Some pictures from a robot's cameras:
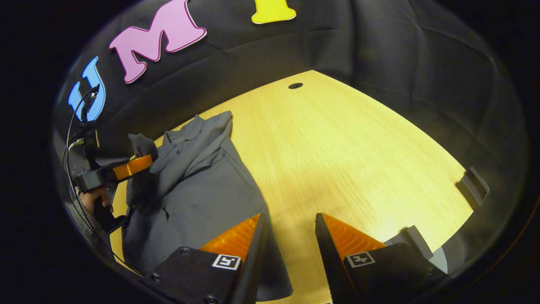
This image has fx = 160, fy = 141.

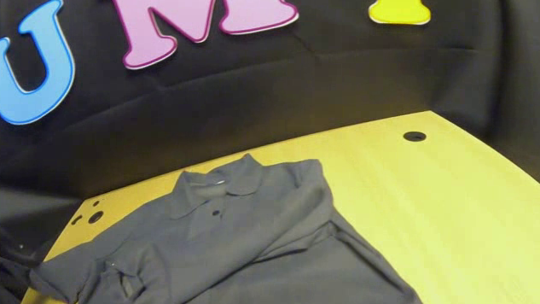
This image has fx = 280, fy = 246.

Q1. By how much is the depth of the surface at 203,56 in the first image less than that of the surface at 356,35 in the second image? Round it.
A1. 4 in

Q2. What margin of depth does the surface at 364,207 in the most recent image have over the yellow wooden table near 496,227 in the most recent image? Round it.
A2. 5 in

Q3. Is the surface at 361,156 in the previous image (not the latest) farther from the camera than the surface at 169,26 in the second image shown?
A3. no

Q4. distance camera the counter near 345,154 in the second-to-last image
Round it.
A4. 10 in

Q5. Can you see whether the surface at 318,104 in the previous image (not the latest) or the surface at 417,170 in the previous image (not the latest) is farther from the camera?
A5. the surface at 318,104 in the previous image (not the latest)

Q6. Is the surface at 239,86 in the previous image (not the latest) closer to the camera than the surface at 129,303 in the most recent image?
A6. no

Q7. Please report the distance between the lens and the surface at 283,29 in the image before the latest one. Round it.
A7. 16 in

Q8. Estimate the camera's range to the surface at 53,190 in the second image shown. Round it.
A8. 26 in

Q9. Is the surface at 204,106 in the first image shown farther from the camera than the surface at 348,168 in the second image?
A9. yes

